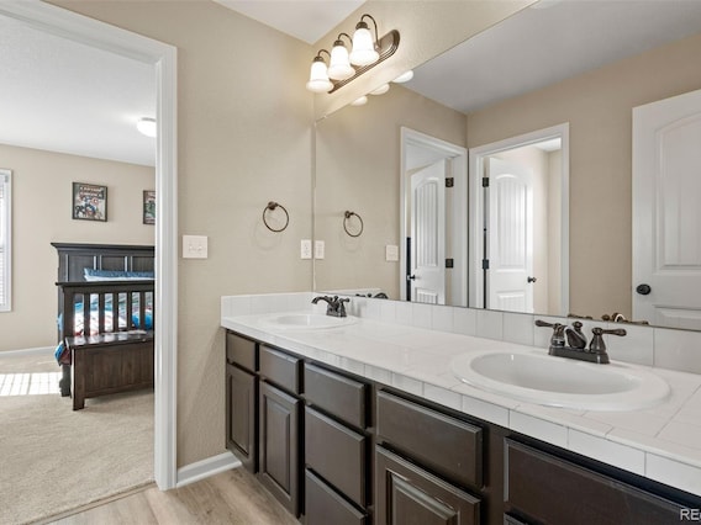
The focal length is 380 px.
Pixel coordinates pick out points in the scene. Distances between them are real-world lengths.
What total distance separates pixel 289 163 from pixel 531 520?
2.10 meters

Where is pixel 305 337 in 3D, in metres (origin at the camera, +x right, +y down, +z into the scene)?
(-0.18, 0.30, 1.54)

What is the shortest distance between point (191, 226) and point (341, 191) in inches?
33.4

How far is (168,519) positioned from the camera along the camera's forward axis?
169 centimetres

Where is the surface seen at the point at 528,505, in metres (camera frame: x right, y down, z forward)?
(0.36, 0.49, 0.74)

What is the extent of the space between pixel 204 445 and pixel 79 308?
222 cm

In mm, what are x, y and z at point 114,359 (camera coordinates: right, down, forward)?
(-1959, 806, 3225)

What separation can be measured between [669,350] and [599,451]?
1.90 feet

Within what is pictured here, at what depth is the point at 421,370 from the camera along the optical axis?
104cm

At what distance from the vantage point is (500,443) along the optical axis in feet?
2.64

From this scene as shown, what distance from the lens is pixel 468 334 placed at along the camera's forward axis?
1.53 meters

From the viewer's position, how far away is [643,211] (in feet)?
3.39

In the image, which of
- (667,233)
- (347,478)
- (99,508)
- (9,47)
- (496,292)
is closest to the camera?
(667,233)

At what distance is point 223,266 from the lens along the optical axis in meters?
2.10

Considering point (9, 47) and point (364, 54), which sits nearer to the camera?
point (364, 54)

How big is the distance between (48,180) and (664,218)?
6157 mm

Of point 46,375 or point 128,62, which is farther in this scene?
point 46,375

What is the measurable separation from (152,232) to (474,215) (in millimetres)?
5390

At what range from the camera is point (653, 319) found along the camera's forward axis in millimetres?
1036

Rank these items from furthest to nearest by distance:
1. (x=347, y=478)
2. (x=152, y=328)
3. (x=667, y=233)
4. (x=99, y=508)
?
(x=152, y=328), (x=99, y=508), (x=347, y=478), (x=667, y=233)

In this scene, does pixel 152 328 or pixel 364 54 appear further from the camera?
pixel 152 328

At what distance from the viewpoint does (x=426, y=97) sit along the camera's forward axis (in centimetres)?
173

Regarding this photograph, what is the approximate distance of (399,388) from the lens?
41.1 inches
